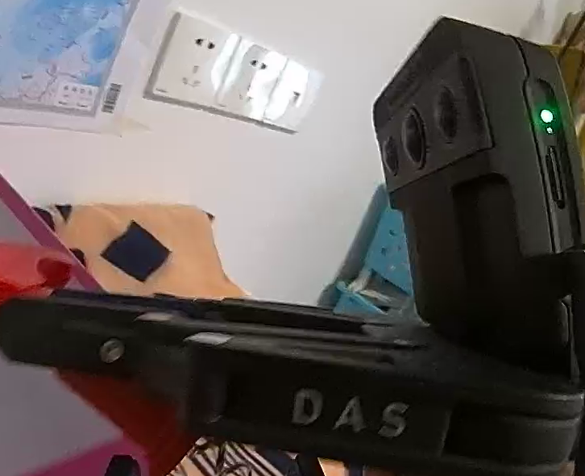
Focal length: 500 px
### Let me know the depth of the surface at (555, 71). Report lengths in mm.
102

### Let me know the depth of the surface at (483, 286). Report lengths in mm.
121

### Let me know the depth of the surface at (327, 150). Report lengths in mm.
726

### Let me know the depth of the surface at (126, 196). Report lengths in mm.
484

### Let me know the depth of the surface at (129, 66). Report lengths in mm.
410

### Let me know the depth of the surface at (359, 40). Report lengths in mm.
647

